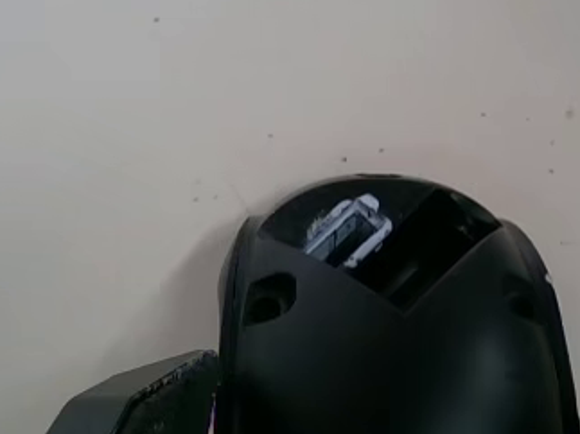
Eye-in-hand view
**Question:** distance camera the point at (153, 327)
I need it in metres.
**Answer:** The point at (153, 327) sits about 0.136 m away.

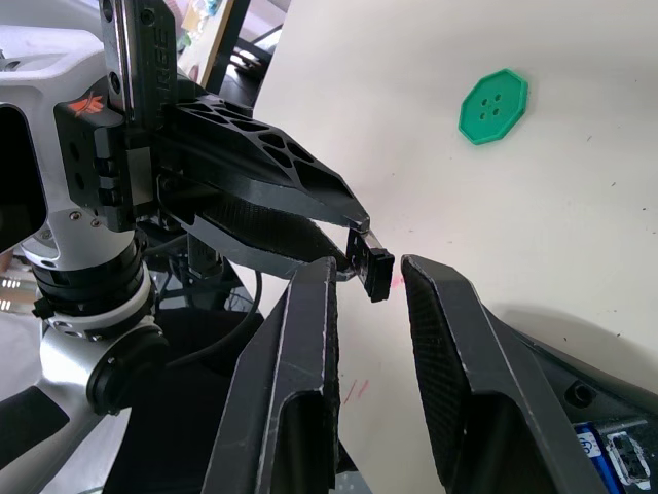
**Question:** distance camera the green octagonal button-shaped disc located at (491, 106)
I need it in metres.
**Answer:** The green octagonal button-shaped disc located at (491, 106) sits about 0.245 m away.

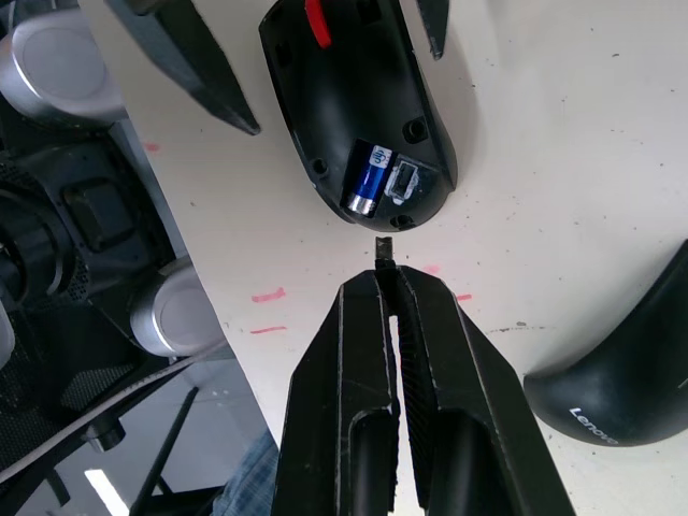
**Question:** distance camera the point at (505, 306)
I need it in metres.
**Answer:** The point at (505, 306) sits about 0.199 m away.

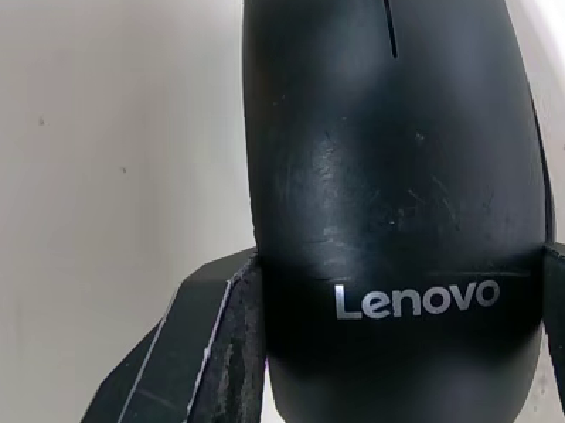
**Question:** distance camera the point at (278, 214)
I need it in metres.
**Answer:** The point at (278, 214) sits about 0.093 m away.

